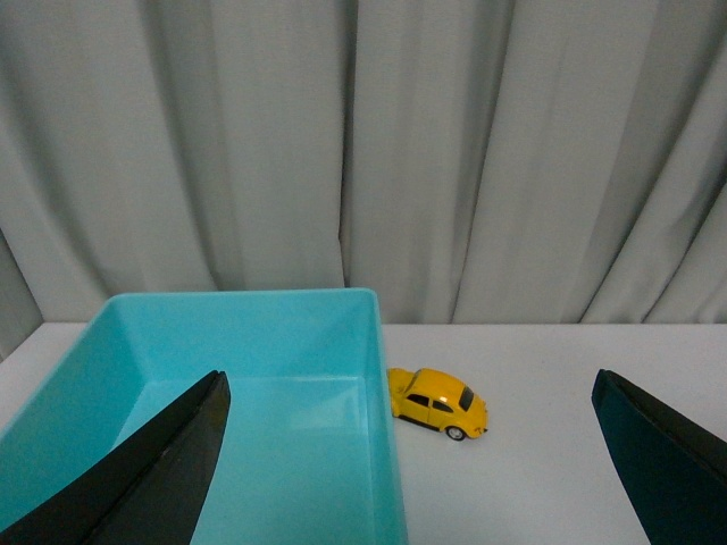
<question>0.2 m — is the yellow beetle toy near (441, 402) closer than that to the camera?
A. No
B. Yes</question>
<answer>A</answer>
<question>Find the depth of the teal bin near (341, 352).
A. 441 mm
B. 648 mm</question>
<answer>A</answer>
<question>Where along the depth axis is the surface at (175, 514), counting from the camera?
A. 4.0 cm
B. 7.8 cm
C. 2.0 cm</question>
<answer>B</answer>
